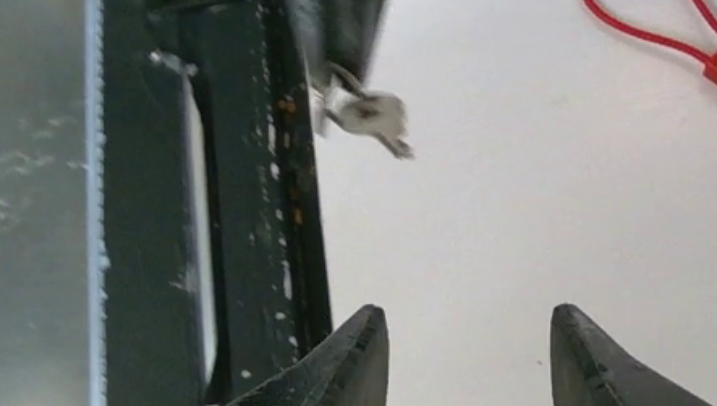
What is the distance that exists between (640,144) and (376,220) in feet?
0.552

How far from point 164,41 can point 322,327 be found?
0.775 feet

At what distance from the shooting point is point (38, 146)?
51.4cm

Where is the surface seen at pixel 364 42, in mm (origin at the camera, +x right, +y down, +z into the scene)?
(2, -33, 147)

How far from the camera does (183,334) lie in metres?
0.437

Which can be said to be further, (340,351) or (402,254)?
(402,254)

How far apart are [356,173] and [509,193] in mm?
98

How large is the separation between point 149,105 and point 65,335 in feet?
0.521

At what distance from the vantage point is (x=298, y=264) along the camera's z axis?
1.460 ft

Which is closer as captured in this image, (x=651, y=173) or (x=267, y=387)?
(x=267, y=387)

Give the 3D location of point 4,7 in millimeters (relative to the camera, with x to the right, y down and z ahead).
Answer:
(-258, -144, 568)

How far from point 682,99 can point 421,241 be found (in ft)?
0.602

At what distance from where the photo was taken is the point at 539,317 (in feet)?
1.270

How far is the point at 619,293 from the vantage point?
37.9 cm

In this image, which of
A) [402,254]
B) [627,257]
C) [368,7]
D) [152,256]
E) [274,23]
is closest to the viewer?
[368,7]

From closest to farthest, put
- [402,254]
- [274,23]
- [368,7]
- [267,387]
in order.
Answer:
[267,387] < [368,7] < [402,254] < [274,23]

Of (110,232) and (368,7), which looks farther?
(110,232)

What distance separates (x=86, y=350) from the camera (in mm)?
452

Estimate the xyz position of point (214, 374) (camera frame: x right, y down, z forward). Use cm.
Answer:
(-8.3, 10.2, 42.5)

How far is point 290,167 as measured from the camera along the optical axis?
471 millimetres

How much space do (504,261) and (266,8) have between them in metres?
0.250

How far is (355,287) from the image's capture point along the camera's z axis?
1.393 feet

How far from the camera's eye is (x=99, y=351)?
1.475ft
